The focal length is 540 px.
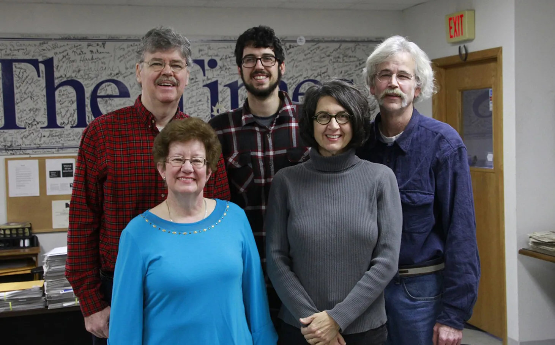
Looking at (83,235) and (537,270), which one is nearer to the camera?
(83,235)

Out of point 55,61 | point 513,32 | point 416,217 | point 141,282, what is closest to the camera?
point 141,282

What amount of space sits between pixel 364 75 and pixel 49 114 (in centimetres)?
328

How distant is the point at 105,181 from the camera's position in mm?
1931

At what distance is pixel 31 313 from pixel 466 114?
3.41 m

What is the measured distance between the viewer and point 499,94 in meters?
3.83

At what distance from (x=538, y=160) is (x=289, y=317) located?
2.63 meters

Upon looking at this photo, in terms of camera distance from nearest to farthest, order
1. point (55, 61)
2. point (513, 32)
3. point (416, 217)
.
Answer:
point (416, 217)
point (513, 32)
point (55, 61)

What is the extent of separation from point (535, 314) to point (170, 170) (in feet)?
10.2

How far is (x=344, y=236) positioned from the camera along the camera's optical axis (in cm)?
170

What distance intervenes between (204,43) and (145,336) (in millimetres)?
3501

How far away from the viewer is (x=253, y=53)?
2.12 m

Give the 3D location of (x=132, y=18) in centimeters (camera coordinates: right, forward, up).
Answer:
(-122, 457, 129)

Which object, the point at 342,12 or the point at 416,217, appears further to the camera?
the point at 342,12

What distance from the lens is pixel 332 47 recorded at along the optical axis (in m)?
5.00

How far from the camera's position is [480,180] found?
4184 mm

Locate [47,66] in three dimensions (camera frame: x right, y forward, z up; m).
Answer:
(-1.89, 4.48, 0.87)

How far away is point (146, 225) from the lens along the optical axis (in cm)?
165

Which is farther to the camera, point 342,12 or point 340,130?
point 342,12

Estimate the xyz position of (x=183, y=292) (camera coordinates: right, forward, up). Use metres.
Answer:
(-0.28, 1.59, -0.35)

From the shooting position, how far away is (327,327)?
65.6 inches

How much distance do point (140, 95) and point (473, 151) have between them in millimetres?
3032

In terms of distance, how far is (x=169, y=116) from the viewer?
201cm
